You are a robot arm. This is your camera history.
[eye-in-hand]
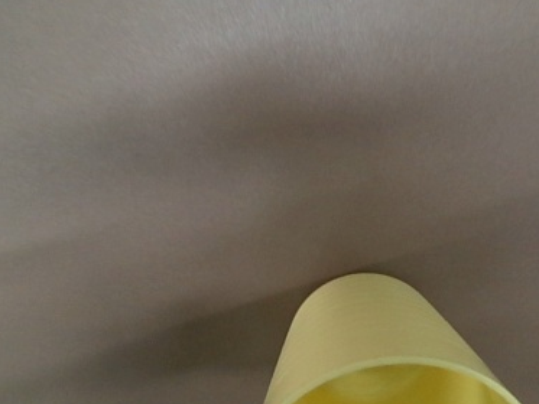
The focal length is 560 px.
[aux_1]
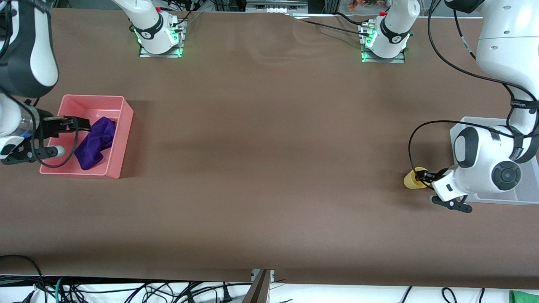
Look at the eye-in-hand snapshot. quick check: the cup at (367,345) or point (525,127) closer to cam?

Going with the cup at (367,345).

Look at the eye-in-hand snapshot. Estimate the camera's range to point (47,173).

I'd estimate 207 millimetres.

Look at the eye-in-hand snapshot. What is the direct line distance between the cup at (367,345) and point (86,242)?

Close to 122 millimetres.

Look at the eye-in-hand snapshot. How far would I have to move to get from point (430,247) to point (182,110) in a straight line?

Roughly 103 millimetres in a straight line.

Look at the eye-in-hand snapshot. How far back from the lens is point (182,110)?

It's 199 millimetres away.

